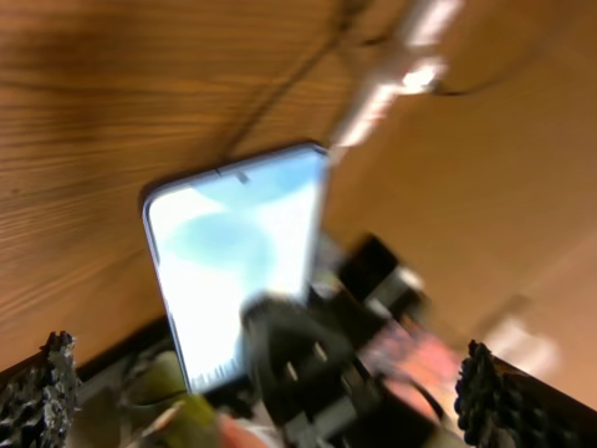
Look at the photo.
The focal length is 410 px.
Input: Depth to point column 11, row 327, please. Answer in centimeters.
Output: 28.4 cm
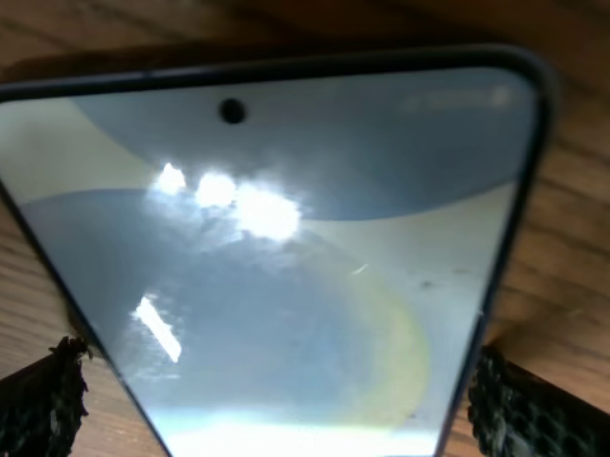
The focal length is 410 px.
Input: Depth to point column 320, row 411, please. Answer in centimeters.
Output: 9.6 cm
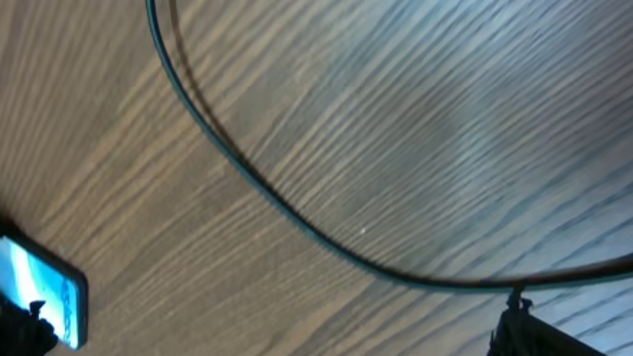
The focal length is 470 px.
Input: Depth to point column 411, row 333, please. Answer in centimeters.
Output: 23.9 cm
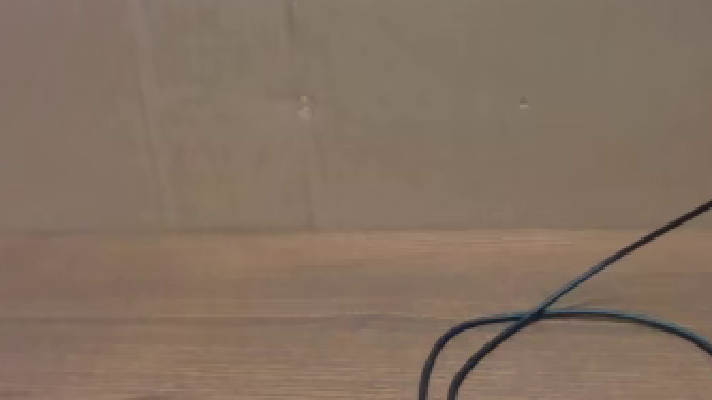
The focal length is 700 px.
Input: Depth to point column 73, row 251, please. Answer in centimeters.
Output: 67.0 cm
